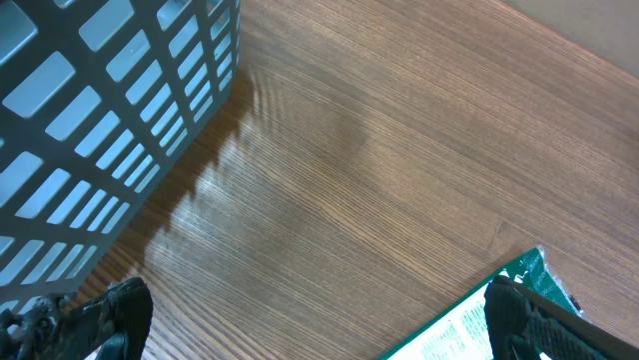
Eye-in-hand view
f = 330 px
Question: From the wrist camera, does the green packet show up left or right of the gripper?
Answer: In the photo, the green packet is found to the right of the gripper.

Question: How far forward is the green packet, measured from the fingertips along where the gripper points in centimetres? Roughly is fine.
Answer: The forward distance from the fingertips along the gripper's axis to the green packet is 13cm.

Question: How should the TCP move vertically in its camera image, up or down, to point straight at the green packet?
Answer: To point right at the green packet, the image-frame shift for the gripper is down.

